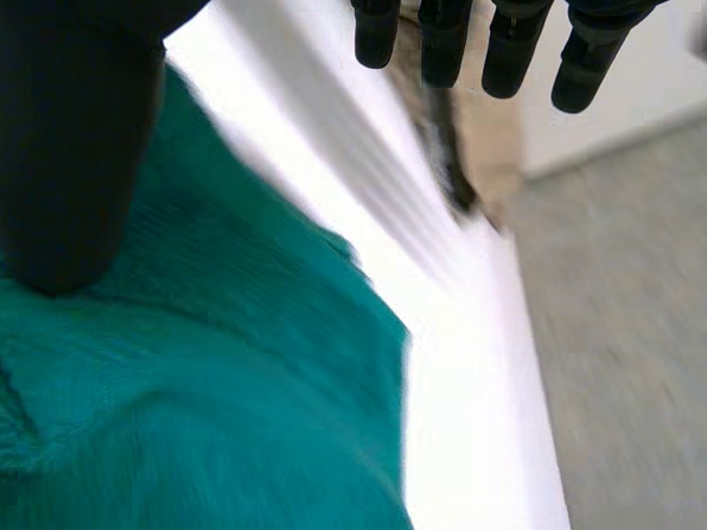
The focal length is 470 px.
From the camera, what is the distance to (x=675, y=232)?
658 millimetres

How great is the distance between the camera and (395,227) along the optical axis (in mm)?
360

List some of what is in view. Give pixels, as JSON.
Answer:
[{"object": "towel", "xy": [217, 413]}]

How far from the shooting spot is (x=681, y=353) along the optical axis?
57.8 cm

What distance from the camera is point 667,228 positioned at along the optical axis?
26.34 inches

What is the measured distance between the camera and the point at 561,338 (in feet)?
2.215

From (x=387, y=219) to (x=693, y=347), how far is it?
474 mm

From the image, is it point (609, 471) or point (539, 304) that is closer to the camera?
point (609, 471)

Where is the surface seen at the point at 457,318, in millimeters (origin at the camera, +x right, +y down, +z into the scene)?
(92, 47, 414)

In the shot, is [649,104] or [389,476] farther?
[649,104]

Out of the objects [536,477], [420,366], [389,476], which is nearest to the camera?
[389,476]

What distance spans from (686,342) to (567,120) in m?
0.385

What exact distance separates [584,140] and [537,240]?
18.6 centimetres

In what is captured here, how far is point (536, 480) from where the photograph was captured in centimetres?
47.9

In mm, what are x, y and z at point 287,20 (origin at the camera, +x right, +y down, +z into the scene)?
(-46, -169, 319)

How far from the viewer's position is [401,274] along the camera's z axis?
343 millimetres

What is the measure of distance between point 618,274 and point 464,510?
0.504 metres

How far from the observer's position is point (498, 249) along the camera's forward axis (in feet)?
2.175
